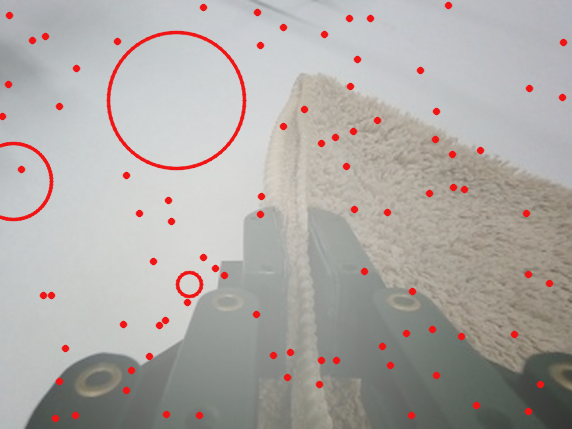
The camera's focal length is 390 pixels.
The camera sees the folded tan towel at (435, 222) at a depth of 14.9 cm.
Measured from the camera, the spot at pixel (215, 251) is 18.0 cm away.
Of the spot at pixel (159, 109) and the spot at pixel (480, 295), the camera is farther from the spot at pixel (159, 109).
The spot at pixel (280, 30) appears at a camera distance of 25.6 cm.
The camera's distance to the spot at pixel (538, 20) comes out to 22.9 cm.
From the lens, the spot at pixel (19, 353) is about 16.6 cm away.
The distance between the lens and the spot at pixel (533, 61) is 21.5 cm.
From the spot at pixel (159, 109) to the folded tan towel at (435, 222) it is 17.1 cm.
